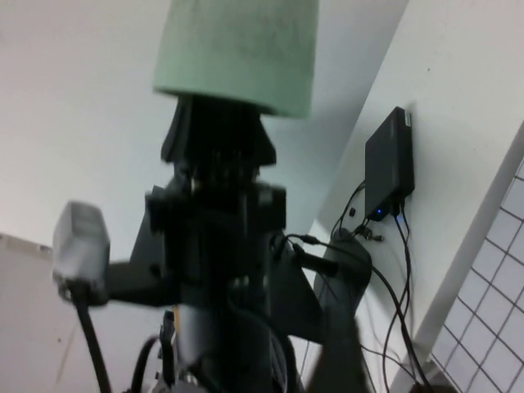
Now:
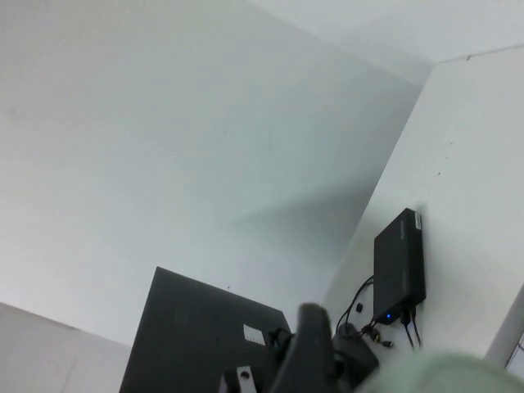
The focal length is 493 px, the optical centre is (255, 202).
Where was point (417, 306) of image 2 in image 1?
[407, 198]
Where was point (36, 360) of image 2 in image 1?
[43, 296]
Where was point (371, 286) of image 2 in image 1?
[362, 190]
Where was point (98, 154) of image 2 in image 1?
[87, 75]
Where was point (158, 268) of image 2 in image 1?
[155, 187]
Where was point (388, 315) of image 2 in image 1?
[379, 211]
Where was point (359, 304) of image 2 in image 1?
[352, 209]
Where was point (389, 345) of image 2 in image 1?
[380, 239]
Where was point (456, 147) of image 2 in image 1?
[446, 41]
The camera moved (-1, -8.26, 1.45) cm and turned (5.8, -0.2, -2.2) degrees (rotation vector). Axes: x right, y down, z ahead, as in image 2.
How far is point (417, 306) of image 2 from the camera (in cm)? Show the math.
Same point in image 1: (407, 198)
Lens distortion: small
Corrected for the turn = (407, 198) rotated by (-5.8, 0.2, 2.2) degrees = (409, 254)
Disparity in y = 254 - 306 = -52 px
Pixels from centre = 254 - 202 = 52 px
Depth = (focal length · move down - pixels from centre · move ahead) / disparity = (493 · (-8.26) - 52 · 1.45) / (-52) = (-4072.18 - 75.4) / (-52) = -4147.58 / (-52) = 79.8 cm
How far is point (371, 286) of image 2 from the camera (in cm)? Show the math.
Same point in image 1: (362, 190)
Lens distortion: small
Corrected for the turn = (362, 190) rotated by (-5.8, 0.2, 2.2) degrees = (364, 244)
Disparity in y = 244 - 286 = -42 px
Pixels from centre = 244 - 202 = 42 px
Depth = (focal length · move down - pixels from centre · move ahead) / disparity = (493 · (-8.26) - 42 · 1.45) / (-42) = (-4072.18 - 60.9) / (-42) = -4133.08 / (-42) = 98.4 cm
